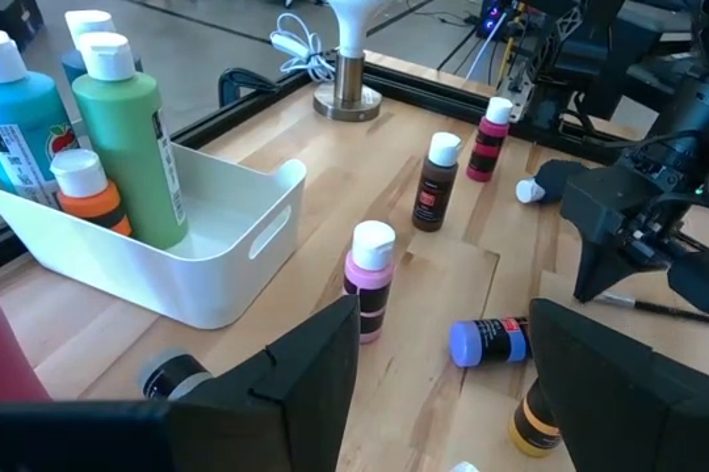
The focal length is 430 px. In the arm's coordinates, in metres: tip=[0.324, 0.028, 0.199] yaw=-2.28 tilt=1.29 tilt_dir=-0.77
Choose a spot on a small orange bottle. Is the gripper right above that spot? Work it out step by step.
Small orange bottle: pixel (84, 194)
Where the gripper would land: below the picture
Gap right in the picture ≈ -0.207 m
Gap up in the picture ≈ 0.165 m
Picture right, in the arm's axes = (cos(yaw), sin(yaw)) = (cos(-2.28), sin(-2.28)) = (-0.651, -0.759)
Picture up, in the arm's axes = (-sin(yaw), cos(yaw)) = (0.759, -0.651)
Move = gap right * picture right + gap up * picture up = -0.207 * (-0.651, -0.759) + 0.165 * (0.759, -0.651) = (0.260, 0.050) m
Target = tip + move = (0.324, 0.028) + (0.260, 0.050) = (0.584, 0.078) m
Length of the move = sqrt(0.260^2 + 0.050^2) = 0.265 m
Lined up (within 0.02 m)? 0.265 >= 0.02, so no
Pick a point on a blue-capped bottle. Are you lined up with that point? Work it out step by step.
Blue-capped bottle: pixel (489, 342)
Where the gripper would land: below the picture
Gap right in the picture ≈ 0.081 m
Gap up in the picture ≈ 0.129 m
Picture right, in the arm's axes = (cos(yaw), sin(yaw)) = (cos(-2.28), sin(-2.28)) = (-0.651, -0.759)
Picture up, in the arm's axes = (-sin(yaw), cos(yaw)) = (0.759, -0.651)
Move = gap right * picture right + gap up * picture up = 0.081 * (-0.651, -0.759) + 0.129 * (0.759, -0.651) = (0.045, -0.145) m
Target = tip + move = (0.324, 0.028) + (0.045, -0.145) = (0.369, -0.117) m
Length of the move = sqrt(0.045^2 + (-0.145)^2) = 0.152 m
Lined up (within 0.02 m)? 0.152 >= 0.02, so no
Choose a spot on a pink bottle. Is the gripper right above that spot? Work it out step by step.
Pink bottle: pixel (370, 278)
Where the gripper would land: below the picture
Gap right in the picture ≈ -0.012 m
Gap up in the picture ≈ 0.134 m
Picture right, in the arm's axes = (cos(yaw), sin(yaw)) = (cos(-2.28), sin(-2.28)) = (-0.651, -0.759)
Picture up, in the arm's axes = (-sin(yaw), cos(yaw)) = (0.759, -0.651)
Move = gap right * picture right + gap up * picture up = -0.012 * (-0.651, -0.759) + 0.134 * (0.759, -0.651) = (0.110, -0.078) m
Target = tip + move = (0.324, 0.028) + (0.110, -0.078) = (0.434, -0.050) m
Length of the move = sqrt(0.110^2 + (-0.078)^2) = 0.135 m
Lined up (within 0.02 m)? 0.135 >= 0.02, so no
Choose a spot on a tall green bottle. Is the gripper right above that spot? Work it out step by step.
Tall green bottle: pixel (125, 125)
Where the gripper would land: below the picture
Gap right in the picture ≈ -0.191 m
Gap up in the picture ≈ 0.198 m
Picture right, in the arm's axes = (cos(yaw), sin(yaw)) = (cos(-2.28), sin(-2.28)) = (-0.651, -0.759)
Picture up, in the arm's axes = (-sin(yaw), cos(yaw)) = (0.759, -0.651)
Move = gap right * picture right + gap up * picture up = -0.191 * (-0.651, -0.759) + 0.198 * (0.759, -0.651) = (0.275, 0.016) m
Target = tip + move = (0.324, 0.028) + (0.275, 0.016) = (0.599, 0.044) m
Length of the move = sqrt(0.275^2 + 0.016^2) = 0.275 m
Lined up (within 0.02 m)? 0.275 >= 0.02, so no
